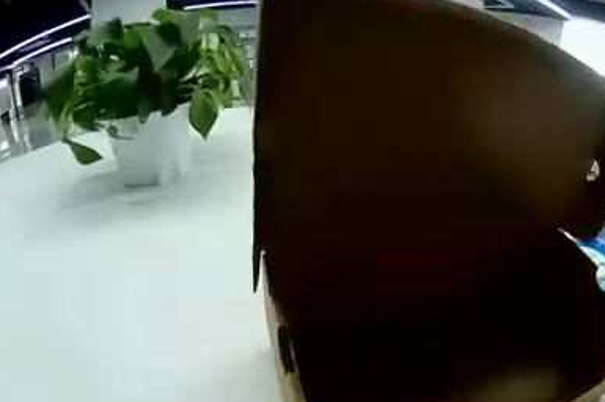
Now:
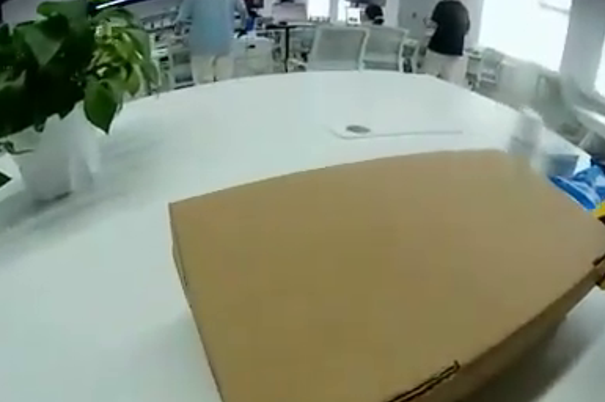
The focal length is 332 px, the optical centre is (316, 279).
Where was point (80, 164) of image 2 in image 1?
[171, 160]
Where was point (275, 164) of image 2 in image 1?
hidden
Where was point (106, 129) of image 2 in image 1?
[204, 135]
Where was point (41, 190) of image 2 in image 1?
[130, 175]
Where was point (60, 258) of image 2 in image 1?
[146, 237]
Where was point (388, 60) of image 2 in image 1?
hidden
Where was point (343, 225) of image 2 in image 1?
[400, 249]
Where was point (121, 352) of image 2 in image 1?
[197, 322]
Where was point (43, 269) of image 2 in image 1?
[128, 243]
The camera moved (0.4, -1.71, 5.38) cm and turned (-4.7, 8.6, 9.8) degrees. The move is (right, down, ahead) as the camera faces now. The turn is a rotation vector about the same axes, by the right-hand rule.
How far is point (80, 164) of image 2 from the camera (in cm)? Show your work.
Same point in image 1: (171, 160)
Lens distortion: too large to triangulate
Estimated depth ≈ 37.2 cm
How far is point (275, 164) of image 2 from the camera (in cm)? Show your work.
Same point in image 1: hidden, so can't triangulate
Estimated depth ≈ 41.6 cm
